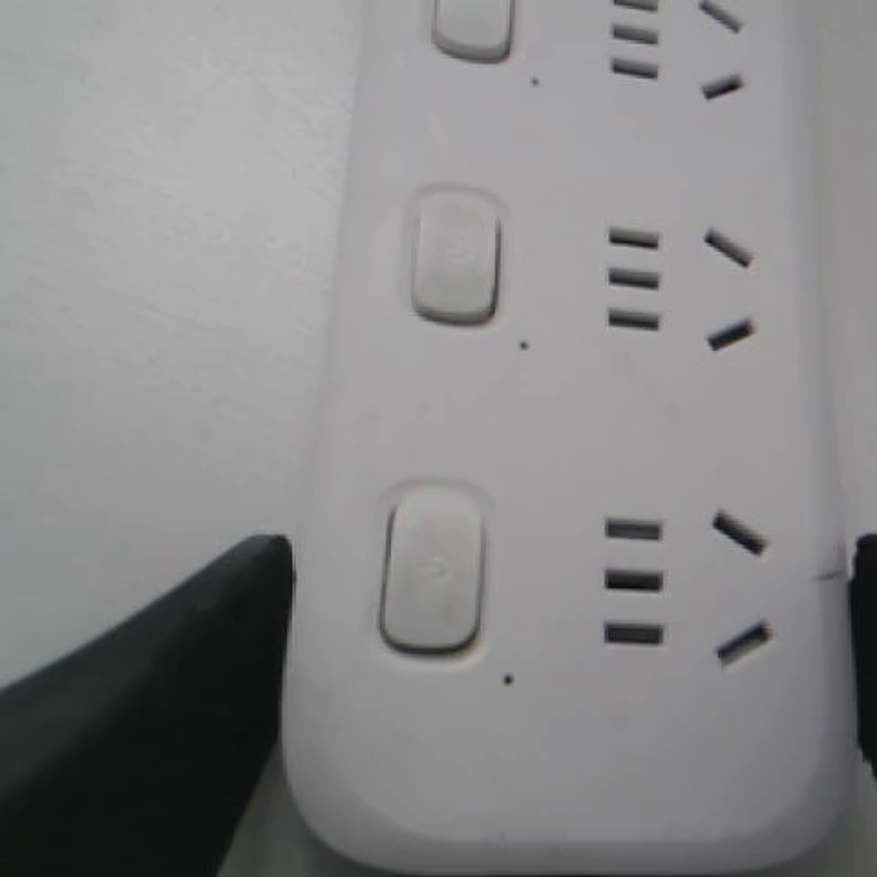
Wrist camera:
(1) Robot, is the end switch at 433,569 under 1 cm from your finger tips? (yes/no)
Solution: no
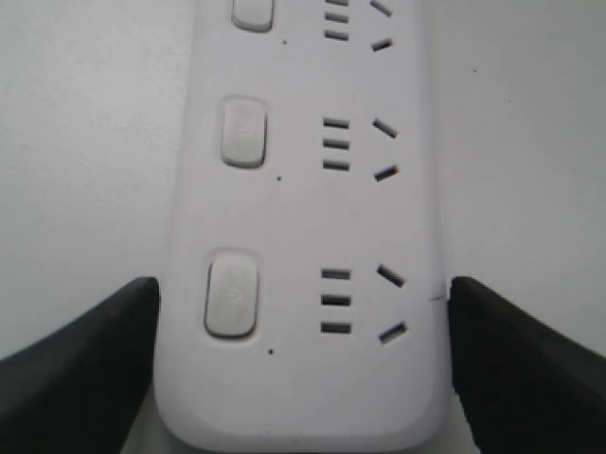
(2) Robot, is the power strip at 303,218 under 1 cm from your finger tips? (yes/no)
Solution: no
